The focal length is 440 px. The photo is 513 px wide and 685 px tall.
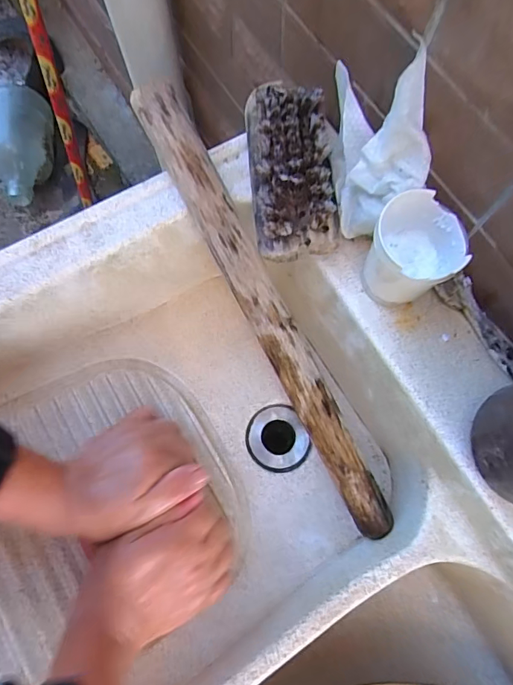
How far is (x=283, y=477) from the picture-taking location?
423mm

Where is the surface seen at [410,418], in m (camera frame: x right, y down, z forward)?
(0.119, 0.059, 0.342)

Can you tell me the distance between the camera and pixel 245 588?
38.3 cm

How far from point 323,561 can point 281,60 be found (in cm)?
46.1

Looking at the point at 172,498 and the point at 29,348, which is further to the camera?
the point at 29,348

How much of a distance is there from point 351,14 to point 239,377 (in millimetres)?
308

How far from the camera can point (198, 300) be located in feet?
1.530

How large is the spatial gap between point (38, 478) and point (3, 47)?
5.384ft

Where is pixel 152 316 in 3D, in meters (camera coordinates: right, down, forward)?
(-0.107, -0.026, 0.456)

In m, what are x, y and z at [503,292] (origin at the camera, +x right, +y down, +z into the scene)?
(0.177, -0.036, 0.318)

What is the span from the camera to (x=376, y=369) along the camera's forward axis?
35.3 cm

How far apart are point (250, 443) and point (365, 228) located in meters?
0.225

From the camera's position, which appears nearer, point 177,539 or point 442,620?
point 177,539

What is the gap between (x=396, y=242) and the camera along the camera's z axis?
32.3cm

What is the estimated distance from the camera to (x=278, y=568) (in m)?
0.395

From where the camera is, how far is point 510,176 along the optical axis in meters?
0.260

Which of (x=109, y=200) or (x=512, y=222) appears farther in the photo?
(x=109, y=200)

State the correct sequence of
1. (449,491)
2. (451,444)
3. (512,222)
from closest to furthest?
(512,222) → (451,444) → (449,491)

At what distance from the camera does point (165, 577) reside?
31.3cm

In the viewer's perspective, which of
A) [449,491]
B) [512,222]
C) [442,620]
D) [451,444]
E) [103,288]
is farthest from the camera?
[442,620]

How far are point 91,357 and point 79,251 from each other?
11.7cm

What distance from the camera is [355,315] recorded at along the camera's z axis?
342 mm

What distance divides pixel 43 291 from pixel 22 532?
191 mm
